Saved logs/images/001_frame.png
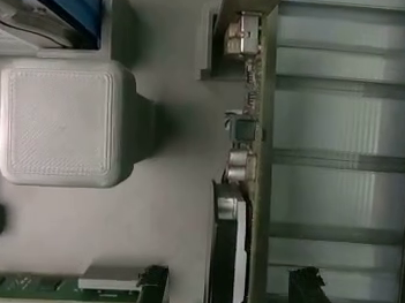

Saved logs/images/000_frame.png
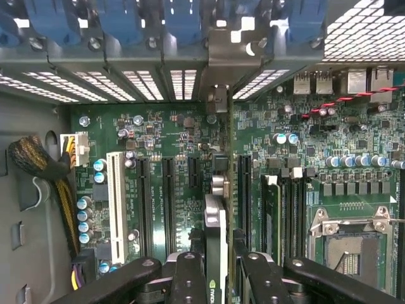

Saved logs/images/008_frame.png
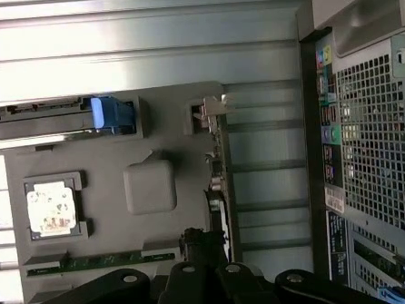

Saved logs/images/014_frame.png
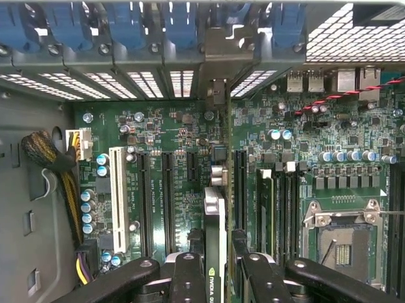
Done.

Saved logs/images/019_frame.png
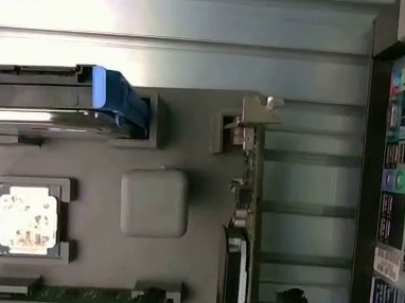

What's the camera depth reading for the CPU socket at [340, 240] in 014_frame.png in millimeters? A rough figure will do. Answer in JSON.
{"estimate_mm": 233}
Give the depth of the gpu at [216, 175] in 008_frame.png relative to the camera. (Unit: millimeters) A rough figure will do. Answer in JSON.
{"estimate_mm": 284}
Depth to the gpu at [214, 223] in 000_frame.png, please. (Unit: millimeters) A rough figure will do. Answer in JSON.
{"estimate_mm": 140}
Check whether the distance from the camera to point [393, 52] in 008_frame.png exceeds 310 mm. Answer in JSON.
{"estimate": false}
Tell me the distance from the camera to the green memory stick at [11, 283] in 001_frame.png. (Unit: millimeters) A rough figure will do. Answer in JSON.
{"estimate_mm": 234}
